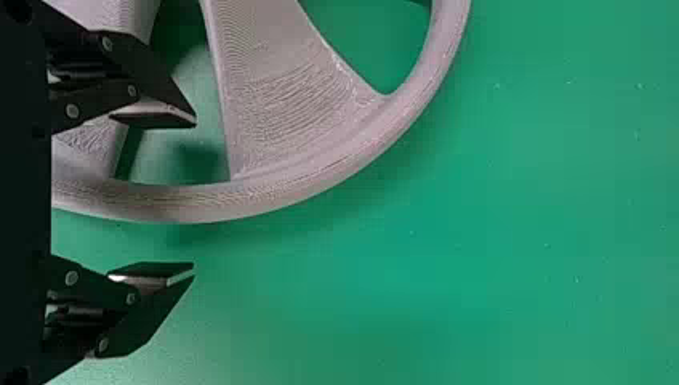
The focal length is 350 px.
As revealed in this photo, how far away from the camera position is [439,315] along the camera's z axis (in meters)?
0.216

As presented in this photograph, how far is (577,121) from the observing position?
9.91 inches

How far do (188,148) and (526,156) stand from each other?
219 millimetres

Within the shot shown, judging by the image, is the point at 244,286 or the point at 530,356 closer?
the point at 244,286

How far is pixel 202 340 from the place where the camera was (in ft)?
0.617

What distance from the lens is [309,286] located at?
201mm

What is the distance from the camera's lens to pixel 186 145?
0.638 feet

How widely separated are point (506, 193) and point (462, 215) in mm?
38

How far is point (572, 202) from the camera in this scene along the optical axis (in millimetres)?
244

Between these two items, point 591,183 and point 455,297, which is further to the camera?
point 591,183

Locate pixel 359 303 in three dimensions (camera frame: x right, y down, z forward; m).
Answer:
(0.011, 0.064, 0.206)

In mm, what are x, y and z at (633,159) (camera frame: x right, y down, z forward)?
(223, -28, 261)

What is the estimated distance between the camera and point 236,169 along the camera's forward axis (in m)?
0.182

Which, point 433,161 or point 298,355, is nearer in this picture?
point 298,355

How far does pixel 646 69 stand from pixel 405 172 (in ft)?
0.735

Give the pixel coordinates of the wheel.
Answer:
(321, 164)

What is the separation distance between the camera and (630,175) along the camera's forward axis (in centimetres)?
25.9

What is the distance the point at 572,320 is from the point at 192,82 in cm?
29.0
